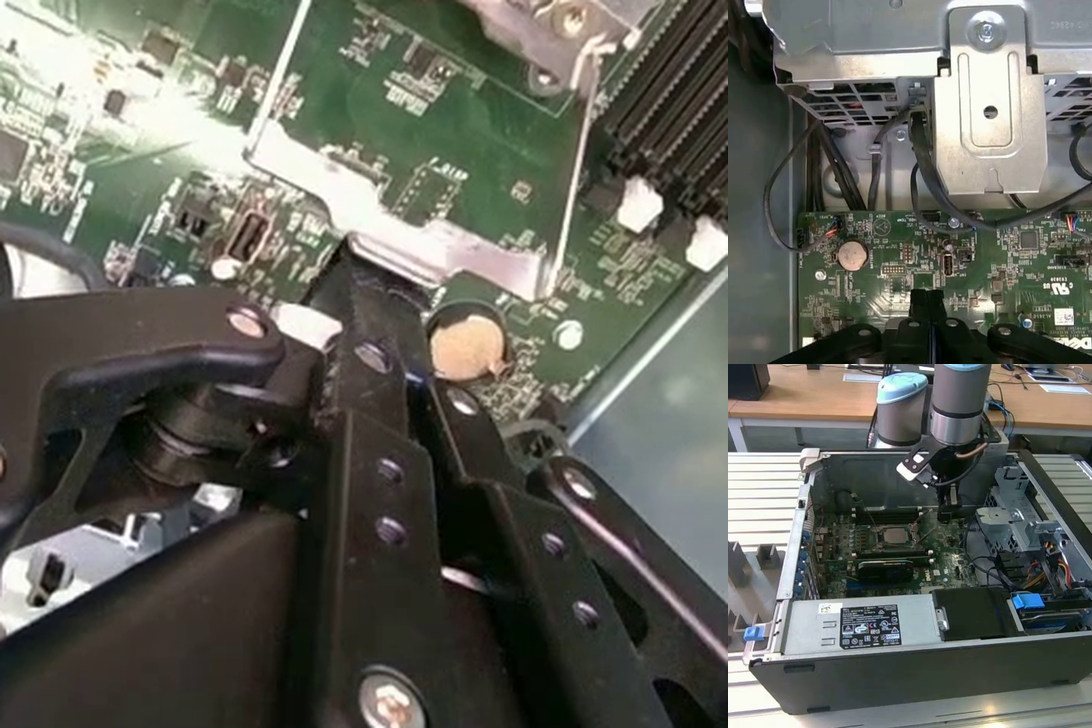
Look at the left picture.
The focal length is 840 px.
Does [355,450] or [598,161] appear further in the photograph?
[598,161]

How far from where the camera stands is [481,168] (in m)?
0.196

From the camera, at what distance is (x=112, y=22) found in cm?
17.1

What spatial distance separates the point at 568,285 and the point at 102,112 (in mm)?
120

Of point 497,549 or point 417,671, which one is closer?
point 417,671

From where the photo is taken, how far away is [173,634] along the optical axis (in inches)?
2.63

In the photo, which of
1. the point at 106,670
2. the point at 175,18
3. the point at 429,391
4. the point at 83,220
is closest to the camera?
the point at 106,670

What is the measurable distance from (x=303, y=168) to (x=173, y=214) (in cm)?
3.7

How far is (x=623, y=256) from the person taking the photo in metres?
0.212

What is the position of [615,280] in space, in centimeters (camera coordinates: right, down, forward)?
(6.3, -2.1, 21.5)

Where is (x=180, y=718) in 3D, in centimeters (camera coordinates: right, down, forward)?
(-1.3, 2.6, 6.0)

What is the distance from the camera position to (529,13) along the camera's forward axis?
0.172 meters

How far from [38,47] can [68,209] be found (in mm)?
38

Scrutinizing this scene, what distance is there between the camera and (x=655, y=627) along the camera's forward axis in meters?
0.105

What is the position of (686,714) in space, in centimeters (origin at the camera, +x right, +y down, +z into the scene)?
(3.8, 4.1, 10.1)

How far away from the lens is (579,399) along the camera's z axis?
237 mm

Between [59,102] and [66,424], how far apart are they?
0.118 meters

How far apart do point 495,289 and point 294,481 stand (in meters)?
0.128

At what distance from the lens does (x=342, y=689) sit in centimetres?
6.2

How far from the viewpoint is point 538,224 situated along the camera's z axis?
0.673ft

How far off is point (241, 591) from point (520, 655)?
2.9 cm

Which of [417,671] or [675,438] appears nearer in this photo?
[417,671]

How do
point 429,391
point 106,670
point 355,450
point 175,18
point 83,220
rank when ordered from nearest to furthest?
point 106,670
point 355,450
point 429,391
point 175,18
point 83,220
